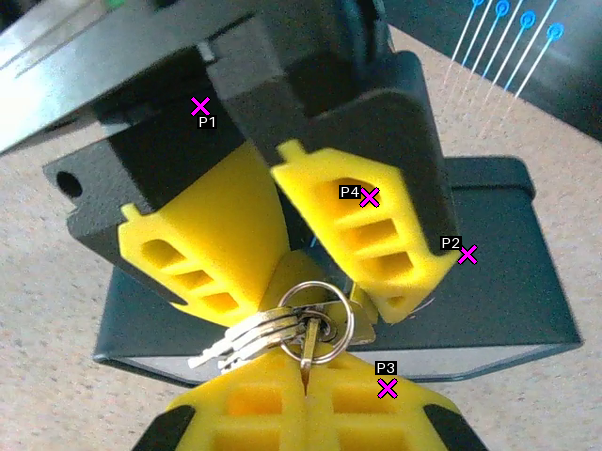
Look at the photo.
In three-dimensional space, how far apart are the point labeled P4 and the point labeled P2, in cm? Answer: 7.7
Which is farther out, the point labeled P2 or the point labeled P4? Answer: point labeled P2
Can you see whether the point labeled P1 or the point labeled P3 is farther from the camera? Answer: point labeled P1
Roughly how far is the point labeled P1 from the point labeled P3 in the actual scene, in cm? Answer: 7.7
